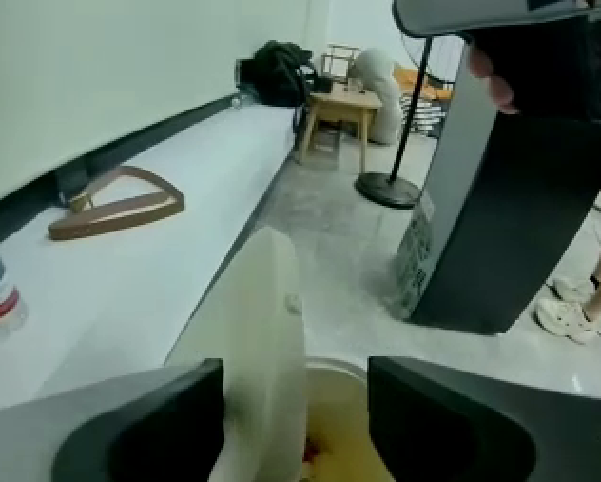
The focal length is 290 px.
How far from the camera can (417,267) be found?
2.873 ft

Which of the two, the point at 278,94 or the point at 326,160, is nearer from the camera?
the point at 278,94

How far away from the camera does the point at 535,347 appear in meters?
0.83

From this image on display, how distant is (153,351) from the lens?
50.3cm

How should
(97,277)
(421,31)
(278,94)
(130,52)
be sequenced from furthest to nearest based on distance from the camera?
(278,94)
(130,52)
(97,277)
(421,31)

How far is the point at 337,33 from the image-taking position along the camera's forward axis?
9.555 ft

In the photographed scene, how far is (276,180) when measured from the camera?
1622mm

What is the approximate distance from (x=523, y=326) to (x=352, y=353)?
2.249ft

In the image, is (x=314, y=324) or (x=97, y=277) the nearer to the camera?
(x=97, y=277)

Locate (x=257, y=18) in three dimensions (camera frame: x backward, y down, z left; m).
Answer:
(-1.122, -1.047, 0.196)

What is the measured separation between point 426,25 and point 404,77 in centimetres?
336.9

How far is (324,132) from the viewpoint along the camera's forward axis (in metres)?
2.54

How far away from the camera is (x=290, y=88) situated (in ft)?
4.54

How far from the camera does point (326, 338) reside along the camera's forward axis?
2.695 feet

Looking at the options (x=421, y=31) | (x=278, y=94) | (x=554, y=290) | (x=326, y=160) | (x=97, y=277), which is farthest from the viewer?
(x=326, y=160)

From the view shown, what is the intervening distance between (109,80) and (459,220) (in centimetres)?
83.7

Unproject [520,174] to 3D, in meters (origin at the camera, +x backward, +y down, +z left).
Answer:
(-0.560, -0.146, -0.506)

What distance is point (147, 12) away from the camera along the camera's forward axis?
47.5 centimetres

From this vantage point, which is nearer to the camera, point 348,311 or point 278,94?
point 348,311

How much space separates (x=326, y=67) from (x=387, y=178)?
61.67 inches

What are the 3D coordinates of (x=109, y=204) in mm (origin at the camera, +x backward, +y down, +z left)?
(-484, -66, 366)

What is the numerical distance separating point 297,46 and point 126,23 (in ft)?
3.92

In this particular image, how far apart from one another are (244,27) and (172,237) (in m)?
1.03
